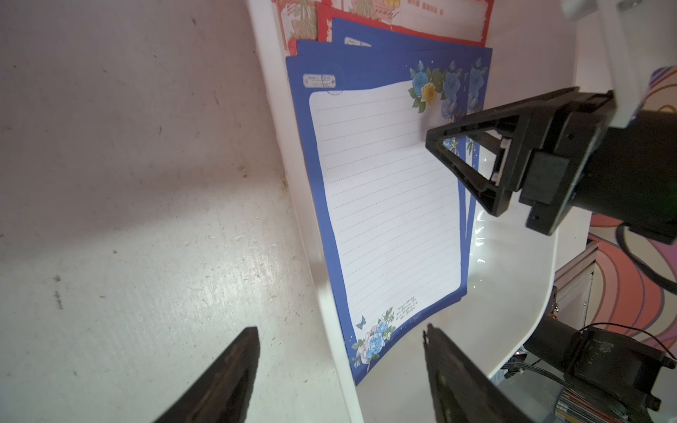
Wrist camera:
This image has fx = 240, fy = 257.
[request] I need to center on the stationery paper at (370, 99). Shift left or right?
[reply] Right
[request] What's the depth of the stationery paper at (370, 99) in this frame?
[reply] Roughly 18.2 cm
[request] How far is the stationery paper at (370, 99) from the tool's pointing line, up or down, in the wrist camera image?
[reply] 7.6 cm up
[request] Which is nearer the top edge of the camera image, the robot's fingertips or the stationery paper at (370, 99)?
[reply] The stationery paper at (370, 99)
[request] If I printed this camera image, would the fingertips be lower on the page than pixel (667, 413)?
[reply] No
